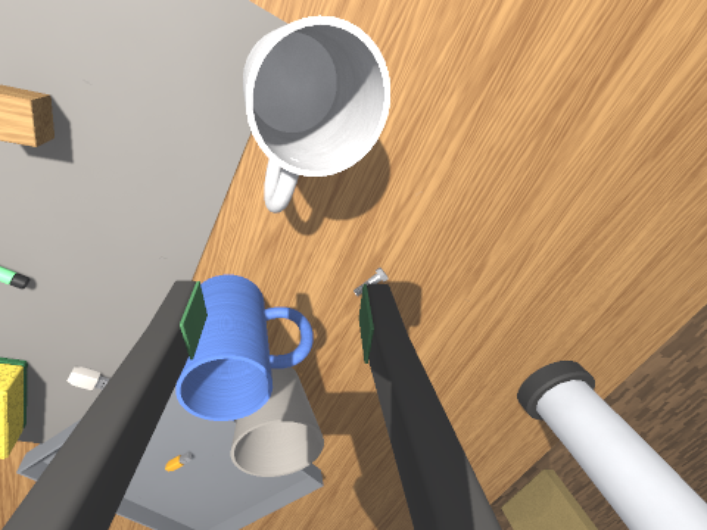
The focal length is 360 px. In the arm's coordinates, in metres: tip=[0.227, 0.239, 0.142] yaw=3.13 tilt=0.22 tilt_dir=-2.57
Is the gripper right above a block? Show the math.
Block: at (15, 115)
Spot straight below the gripper: (258, 164)
Gap right in the image ≈ -0.140 m
Gap up in the image ≈ 0.042 m
Image right, in the arm's axes = (cos(yaw), sin(yaw)) = (cos(3.13), sin(3.13)) = (-1.000, 0.012)
Image up, in the arm's axes = (-sin(yaw), cos(yaw)) = (-0.012, -1.000)
Move = gap right * image right + gap up * image up = -0.140 * (-1.000, 0.012) + 0.042 * (-0.012, -1.000) = (0.139, -0.044) m
Target = tip + move = (0.227, 0.239) + (0.139, -0.044) = (0.366, 0.195) m
Length of the move = sqrt(0.139^2 + (-0.044)^2) = 0.146 m
Lined up (within 0.02 m)? 0.146 >= 0.02, so no
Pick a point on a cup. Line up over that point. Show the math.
Cup: at (279, 439)
Spot straight below the gripper: (258, 164)
Gap right in the image ≈ 0.003 m
Gap up in the image ≈ -0.272 m
Image right, in the arm's axes = (cos(yaw), sin(yaw)) = (cos(3.13), sin(3.13)) = (-1.000, 0.012)
Image up, in the arm's axes = (-sin(yaw), cos(yaw)) = (-0.012, -1.000)
Move = gap right * image right + gap up * image up = 0.003 * (-1.000, 0.012) + (-0.272) * (-0.012, -1.000) = (0.000, 0.272) m
Target = tip + move = (0.227, 0.239) + (0.000, 0.272) = (0.227, 0.511) m
Length of the move = sqrt(0.000^2 + 0.272^2) = 0.272 m
Lined up before the move (within 0.02 m)? 0.272 >= 0.02, so no
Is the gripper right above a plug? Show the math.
Plug: at (87, 379)
Spot straight below the gripper: (258, 164)
Gap right in the image ≈ -0.172 m
Gap up in the image ≈ -0.191 m
Image right, in the arm's axes = (cos(yaw), sin(yaw)) = (cos(3.13), sin(3.13)) = (-1.000, 0.012)
Image up, in the arm's axes = (-sin(yaw), cos(yaw)) = (-0.012, -1.000)
Move = gap right * image right + gap up * image up = -0.172 * (-1.000, 0.012) + (-0.191) * (-0.012, -1.000) = (0.174, 0.189) m
Target = tip + move = (0.227, 0.239) + (0.174, 0.189) = (0.401, 0.428) m
Length of the move = sqrt(0.174^2 + 0.189^2) = 0.257 m
Lined up (within 0.02 m)? 0.257 >= 0.02, so no
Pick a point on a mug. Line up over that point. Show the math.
Mug: at (314, 100)
Spot straight below the gripper: (258, 164)
Gap right in the image ≈ 0.041 m
Gap up in the image ≈ 0.044 m
Image right, in the arm's axes = (cos(yaw), sin(yaw)) = (cos(3.13), sin(3.13)) = (-1.000, 0.012)
Image up, in the arm's axes = (-sin(yaw), cos(yaw)) = (-0.012, -1.000)
Move = gap right * image right + gap up * image up = 0.041 * (-1.000, 0.012) + 0.044 * (-0.012, -1.000) = (-0.042, -0.044) m
Target = tip + move = (0.227, 0.239) + (-0.042, -0.044) = (0.185, 0.195) m
Length of the move = sqrt((-0.042)^2 + (-0.044)^2) = 0.061 m
Lined up before the move (within 0.02 m)? 0.061 >= 0.02, so no
